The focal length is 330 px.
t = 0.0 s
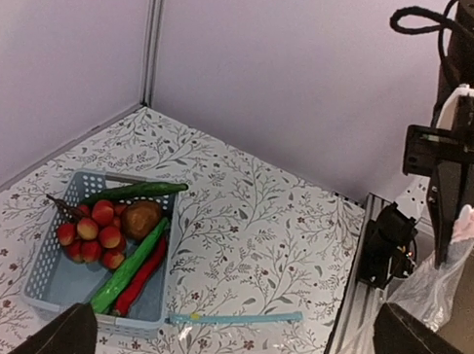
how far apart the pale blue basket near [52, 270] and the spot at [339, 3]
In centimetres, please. ~79.1 cm
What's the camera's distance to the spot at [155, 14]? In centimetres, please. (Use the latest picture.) ~84.7 cm
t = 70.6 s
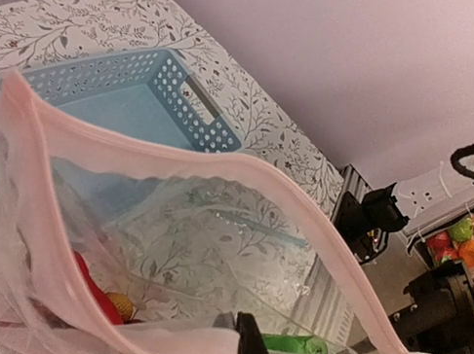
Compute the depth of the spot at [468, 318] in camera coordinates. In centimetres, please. ~16.4 cm
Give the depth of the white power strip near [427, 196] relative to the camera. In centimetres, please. ~51.7 cm
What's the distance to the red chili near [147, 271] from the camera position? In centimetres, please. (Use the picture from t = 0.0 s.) ~53.1 cm
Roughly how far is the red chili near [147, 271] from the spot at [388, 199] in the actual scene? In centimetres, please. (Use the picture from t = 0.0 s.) ~66.4 cm
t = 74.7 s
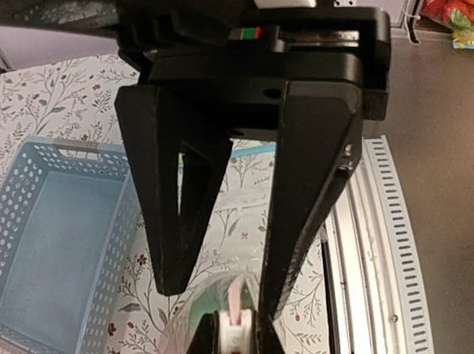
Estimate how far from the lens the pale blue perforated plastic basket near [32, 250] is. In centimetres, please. ~43.6 cm
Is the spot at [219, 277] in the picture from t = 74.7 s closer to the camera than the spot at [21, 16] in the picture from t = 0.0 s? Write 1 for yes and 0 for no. 1
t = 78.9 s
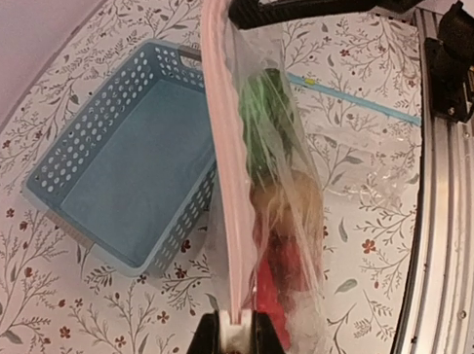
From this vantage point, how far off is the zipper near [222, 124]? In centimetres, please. ~12.0 cm
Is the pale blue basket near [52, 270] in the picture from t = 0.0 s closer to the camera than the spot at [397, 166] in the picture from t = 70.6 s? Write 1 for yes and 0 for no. 1
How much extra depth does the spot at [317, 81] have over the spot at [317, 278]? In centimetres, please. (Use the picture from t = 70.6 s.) ~21.8 cm
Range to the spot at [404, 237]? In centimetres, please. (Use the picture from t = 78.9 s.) ~38.2 cm
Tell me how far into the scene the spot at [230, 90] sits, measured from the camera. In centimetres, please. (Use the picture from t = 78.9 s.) ~12.8 cm
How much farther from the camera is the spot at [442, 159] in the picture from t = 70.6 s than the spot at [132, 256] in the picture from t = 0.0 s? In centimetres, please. 19.9 cm
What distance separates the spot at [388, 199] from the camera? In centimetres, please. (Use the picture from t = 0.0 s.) ~86.0 cm
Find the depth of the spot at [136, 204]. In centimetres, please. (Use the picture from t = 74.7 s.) ~44.5 cm
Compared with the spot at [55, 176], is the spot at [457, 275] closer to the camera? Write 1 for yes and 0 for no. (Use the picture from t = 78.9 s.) 1
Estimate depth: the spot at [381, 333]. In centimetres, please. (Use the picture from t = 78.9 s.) ~33.3 cm
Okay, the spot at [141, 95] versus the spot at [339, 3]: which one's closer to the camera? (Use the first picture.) the spot at [339, 3]
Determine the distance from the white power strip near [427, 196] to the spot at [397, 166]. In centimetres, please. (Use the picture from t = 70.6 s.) ~29.5 cm
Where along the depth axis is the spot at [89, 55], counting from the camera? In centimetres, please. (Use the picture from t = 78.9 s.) ~58.6 cm
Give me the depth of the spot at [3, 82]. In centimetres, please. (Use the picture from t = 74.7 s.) ~64.8 cm
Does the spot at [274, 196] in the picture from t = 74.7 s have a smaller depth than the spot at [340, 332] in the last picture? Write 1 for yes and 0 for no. 1
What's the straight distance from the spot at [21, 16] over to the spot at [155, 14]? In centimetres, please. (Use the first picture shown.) ~43.2 cm
